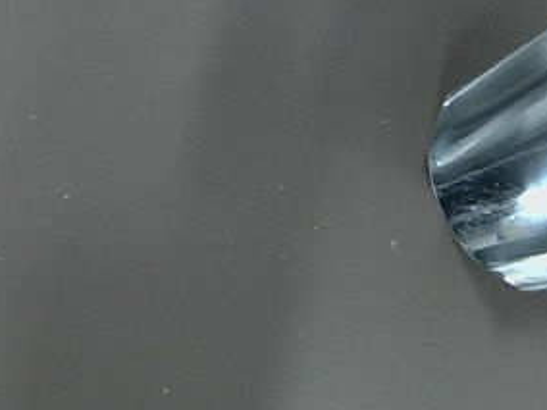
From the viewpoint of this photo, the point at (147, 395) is 12.3 in away.
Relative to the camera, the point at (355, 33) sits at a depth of 12.1 in.
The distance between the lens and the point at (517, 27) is 11.9 in.
